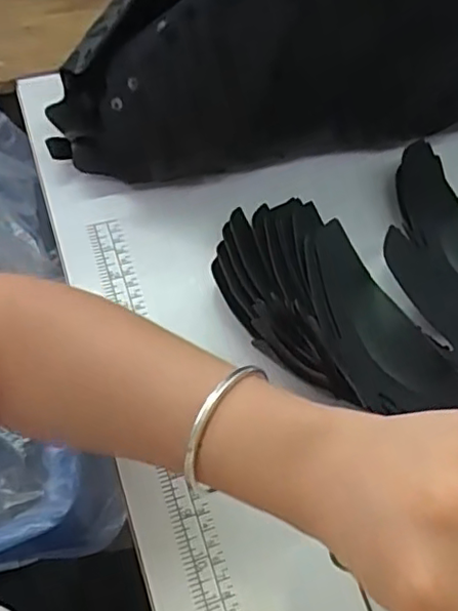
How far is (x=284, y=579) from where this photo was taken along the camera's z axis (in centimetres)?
33.8

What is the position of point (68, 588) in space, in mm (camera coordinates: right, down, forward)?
(-133, 237, 515)

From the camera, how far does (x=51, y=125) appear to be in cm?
49.2

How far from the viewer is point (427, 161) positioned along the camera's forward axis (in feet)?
1.576

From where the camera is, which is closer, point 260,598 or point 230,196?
point 260,598

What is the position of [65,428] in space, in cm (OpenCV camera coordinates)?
(-7.9, 6.1, 30.9)

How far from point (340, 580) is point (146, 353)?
17.1cm

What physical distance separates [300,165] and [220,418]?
29.6 cm

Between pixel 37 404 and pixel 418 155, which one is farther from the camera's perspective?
pixel 418 155

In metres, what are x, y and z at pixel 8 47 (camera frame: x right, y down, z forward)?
(-0.187, -0.221, 0.588)

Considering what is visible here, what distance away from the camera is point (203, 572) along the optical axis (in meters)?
0.343

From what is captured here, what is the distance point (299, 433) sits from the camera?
23.6 cm

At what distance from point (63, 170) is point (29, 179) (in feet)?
0.777

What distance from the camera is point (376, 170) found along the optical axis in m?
0.494

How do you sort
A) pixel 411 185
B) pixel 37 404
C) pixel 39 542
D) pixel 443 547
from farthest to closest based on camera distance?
pixel 39 542, pixel 411 185, pixel 37 404, pixel 443 547

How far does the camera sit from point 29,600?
50.7cm

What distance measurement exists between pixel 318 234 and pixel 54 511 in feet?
1.106

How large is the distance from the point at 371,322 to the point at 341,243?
6.2 centimetres

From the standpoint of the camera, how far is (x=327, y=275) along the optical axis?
396 mm

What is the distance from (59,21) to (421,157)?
34.4 cm

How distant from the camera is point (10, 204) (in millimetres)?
697

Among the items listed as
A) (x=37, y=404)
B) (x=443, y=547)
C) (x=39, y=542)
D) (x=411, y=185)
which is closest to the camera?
(x=443, y=547)

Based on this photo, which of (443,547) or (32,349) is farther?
(32,349)
